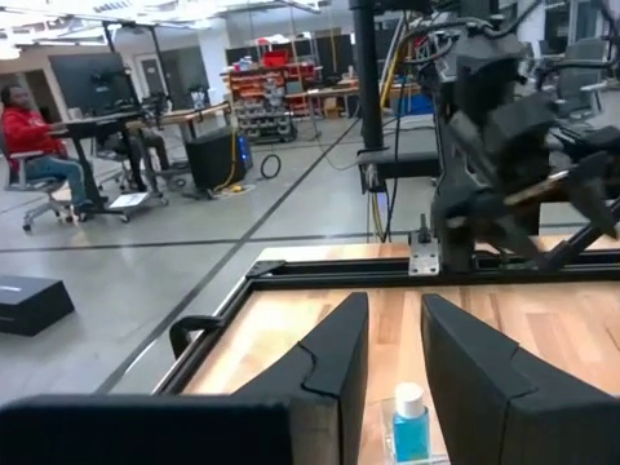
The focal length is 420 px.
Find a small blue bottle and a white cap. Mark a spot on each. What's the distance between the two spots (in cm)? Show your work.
Small blue bottle: at (411, 419), depth ≈ 35.5 cm
White cap: at (408, 389), depth ≈ 36.3 cm
Gap in the image plane ≈ 2.3 cm
Depth gap = 36.3 - 35.5 = 0.8 cm
Straight-line distance = √(gap in the image plane² + depth gap²) = √(2.3² + 0.8²) = 2.4 cm
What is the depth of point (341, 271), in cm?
77.0
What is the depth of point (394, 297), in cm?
67.8
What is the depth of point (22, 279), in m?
2.522
